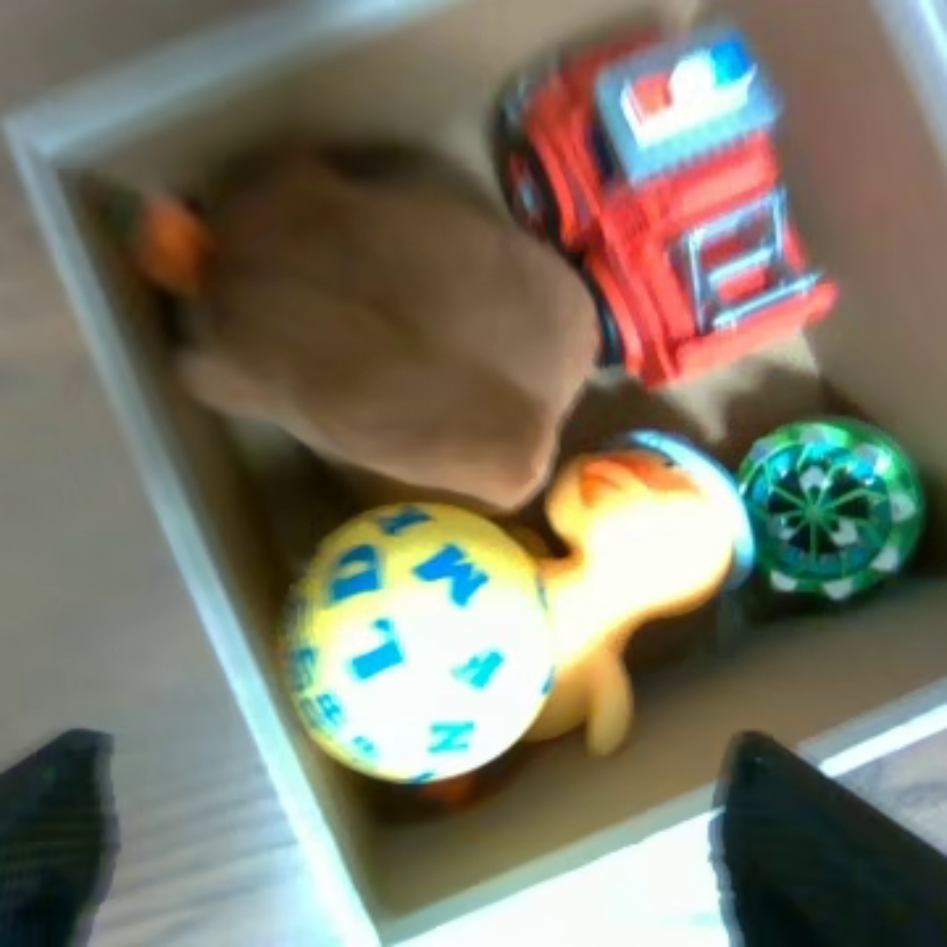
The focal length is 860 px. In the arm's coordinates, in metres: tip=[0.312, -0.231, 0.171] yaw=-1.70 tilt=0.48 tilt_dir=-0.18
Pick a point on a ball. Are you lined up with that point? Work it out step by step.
Ball: pixel (414, 622)
Where the gripper would land: (384, 643)
Offset right in the image ≈ 0.006 m
Offset up in the image ≈ 0.004 m
Image right, in the arm's axes = (cos(yaw), sin(yaw)) = (cos(-1.70), sin(-1.70)) = (-0.129, -0.992)
Image up, in the arm's axes = (-sin(yaw), cos(yaw)) = (0.992, -0.129)
Move = offset right × image right + offset up × image up = 0.006 × (-0.129, -0.992) + 0.004 × (0.992, -0.129) = (0.003, -0.006) m
Goal = tip + move = (0.312, -0.231) + (0.003, -0.006) = (0.315, -0.237) m
Distance to move = √(0.003² + (-0.006)²) = 0.007 m
Lined up (within 0.02 m)? 0.007 < 0.02, so yes
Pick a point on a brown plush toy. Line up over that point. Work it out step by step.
Brown plush toy: pixel (390, 327)
Where the gripper would land: (384, 643)
Offset right in the image ≈ 0.000 m
Offset up in the image ≈ 0.070 m
Image right, in the arm's axes = (cos(yaw), sin(yaw)) = (cos(-1.70), sin(-1.70)) = (-0.129, -0.992)
Image up, in the arm's axes = (-sin(yaw), cos(yaw)) = (0.992, -0.129)
Move = offset right × image right + offset up × image up = 0.000 × (-0.129, -0.992) + 0.070 × (0.992, -0.129) = (0.069, -0.009) m
Goal = tip + move = (0.312, -0.231) + (0.069, -0.009) = (0.381, -0.240) m
Distance to move = √(0.069² + (-0.009)²) = 0.070 m
Lined up already (within 0.02 m)? 0.070 ≥ 0.02, so no
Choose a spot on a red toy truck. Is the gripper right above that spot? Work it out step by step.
Red toy truck: pixel (637, 169)
Where the gripper would land: (384, 643)
Offset right in the image ≈ 0.061 m
Offset up in the image ≈ 0.112 m
Image right, in the arm's axes = (cos(yaw), sin(yaw)) = (cos(-1.70), sin(-1.70)) = (-0.129, -0.992)
Image up, in the arm's axes = (-sin(yaw), cos(yaw)) = (0.992, -0.129)
Move = offset right × image right + offset up × image up = 0.061 × (-0.129, -0.992) + 0.112 × (0.992, -0.129) = (0.103, -0.075) m
Goal = tip + move = (0.312, -0.231) + (0.103, -0.075) = (0.415, -0.306) m
Distance to move = √(0.103² + (-0.075)²) = 0.127 m
Lined up (within 0.02 m)? 0.127 ≥ 0.02, so no
